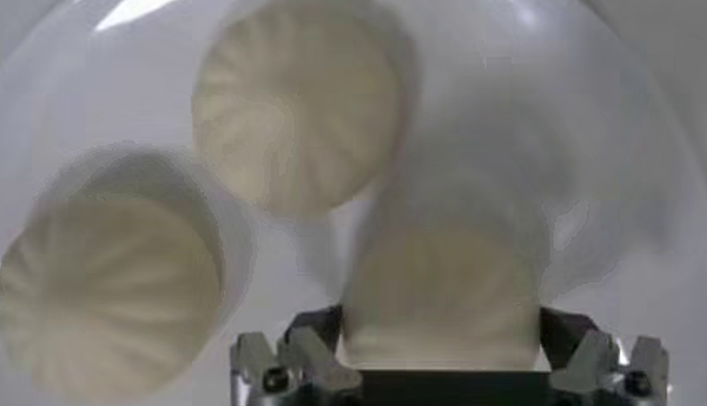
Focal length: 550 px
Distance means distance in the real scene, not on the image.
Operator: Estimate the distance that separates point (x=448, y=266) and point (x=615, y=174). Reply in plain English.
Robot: Straight-line distance, point (x=448, y=266) to point (x=615, y=174): 8.0 centimeters.
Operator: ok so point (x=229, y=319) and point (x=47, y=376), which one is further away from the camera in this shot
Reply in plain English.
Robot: Checking point (x=229, y=319) against point (x=47, y=376), the farther from the camera turns out to be point (x=229, y=319).
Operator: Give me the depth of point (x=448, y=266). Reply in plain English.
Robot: The distance between the camera and point (x=448, y=266) comes out to 22.5 centimeters.
